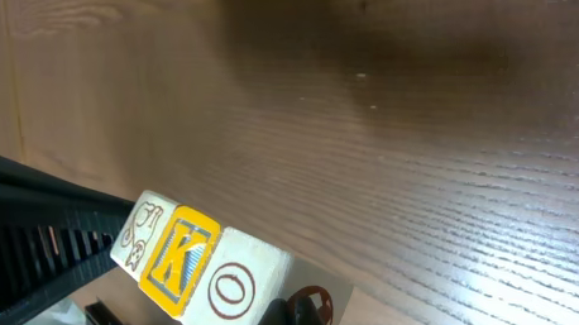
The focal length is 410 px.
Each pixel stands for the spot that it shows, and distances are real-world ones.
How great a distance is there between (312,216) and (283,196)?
2.8 cm

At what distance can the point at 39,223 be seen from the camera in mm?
150

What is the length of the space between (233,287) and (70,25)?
1.861ft

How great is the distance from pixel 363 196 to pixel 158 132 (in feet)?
0.81

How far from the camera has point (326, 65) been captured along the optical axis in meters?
0.24

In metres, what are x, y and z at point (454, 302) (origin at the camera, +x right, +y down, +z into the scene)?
(0.080, 0.068, 0.197)

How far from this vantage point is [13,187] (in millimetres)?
156

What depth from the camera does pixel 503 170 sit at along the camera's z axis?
0.569 feet

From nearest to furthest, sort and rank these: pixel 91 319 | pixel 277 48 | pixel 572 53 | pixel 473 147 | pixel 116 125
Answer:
pixel 572 53, pixel 473 147, pixel 277 48, pixel 116 125, pixel 91 319

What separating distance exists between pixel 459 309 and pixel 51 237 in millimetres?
183

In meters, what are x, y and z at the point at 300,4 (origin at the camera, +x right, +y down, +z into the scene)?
(0.006, -0.093, 0.245)

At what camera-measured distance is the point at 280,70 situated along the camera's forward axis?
265 mm

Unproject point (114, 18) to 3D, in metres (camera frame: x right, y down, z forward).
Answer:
(-0.190, -0.156, 0.445)

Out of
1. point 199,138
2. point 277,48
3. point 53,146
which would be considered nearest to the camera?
point 277,48

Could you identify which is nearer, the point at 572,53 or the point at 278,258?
the point at 278,258

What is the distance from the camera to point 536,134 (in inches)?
6.42

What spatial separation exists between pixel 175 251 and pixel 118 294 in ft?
1.57

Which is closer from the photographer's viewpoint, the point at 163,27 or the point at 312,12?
the point at 312,12

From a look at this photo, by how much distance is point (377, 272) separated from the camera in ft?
0.75

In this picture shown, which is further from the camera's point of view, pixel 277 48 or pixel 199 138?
pixel 199 138

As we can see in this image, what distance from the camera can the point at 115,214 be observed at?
165 mm

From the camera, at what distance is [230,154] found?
31.7cm

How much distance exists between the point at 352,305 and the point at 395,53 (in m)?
0.15
